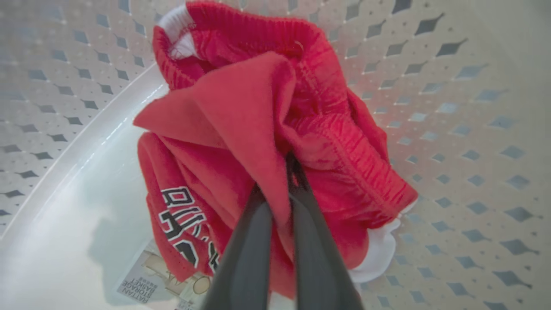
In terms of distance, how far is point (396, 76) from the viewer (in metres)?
0.099

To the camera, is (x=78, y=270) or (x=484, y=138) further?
(x=78, y=270)

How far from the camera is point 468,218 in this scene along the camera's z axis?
0.099m

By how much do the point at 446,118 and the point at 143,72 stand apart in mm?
164

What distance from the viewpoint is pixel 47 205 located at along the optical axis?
114 millimetres

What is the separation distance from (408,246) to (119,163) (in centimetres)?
18.4

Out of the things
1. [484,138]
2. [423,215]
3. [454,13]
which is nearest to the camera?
[454,13]

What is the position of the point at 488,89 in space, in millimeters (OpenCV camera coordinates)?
(82, -23, 77)

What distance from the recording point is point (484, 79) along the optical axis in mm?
76

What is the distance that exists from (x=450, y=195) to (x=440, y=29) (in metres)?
0.083

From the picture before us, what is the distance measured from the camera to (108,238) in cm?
13.0

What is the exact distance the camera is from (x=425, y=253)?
111 millimetres

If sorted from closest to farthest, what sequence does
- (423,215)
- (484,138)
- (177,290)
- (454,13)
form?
(454,13), (484,138), (423,215), (177,290)

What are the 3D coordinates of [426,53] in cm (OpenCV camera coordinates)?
(6.1, -3.8, 8.3)

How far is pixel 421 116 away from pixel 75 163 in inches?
7.61

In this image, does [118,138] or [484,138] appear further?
[118,138]

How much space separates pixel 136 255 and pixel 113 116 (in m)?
0.090

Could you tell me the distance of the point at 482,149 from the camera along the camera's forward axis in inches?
3.58

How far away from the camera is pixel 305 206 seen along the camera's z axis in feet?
0.233

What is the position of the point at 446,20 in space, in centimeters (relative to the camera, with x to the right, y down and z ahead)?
(6.0, -4.5, 7.0)

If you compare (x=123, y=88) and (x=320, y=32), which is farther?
(x=123, y=88)

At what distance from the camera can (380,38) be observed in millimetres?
89

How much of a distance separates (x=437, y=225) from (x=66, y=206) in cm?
21.4
